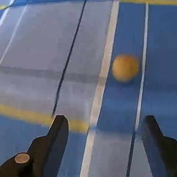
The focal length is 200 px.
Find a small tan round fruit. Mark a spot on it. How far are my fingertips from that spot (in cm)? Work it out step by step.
Where the fingertips would meet: pixel (106, 122), depth ~ 12.9 cm
Small tan round fruit: pixel (124, 67), depth ~ 17.8 cm
Forward = object depth - fingertip depth = 17.8 - 12.9 = 4.9 cm
Right of the fingertips ~ 1.7 cm
Down from the fingertips ~ -3.6 cm
Straight-line distance = sqrt(forward**2 + right**2 + down**2) = sqrt(4.9**2 + 1.7**2 + (-3.6)**2) = 6.3 cm
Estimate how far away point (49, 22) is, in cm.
24.3
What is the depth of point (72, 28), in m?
0.231
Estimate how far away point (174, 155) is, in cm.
8.0
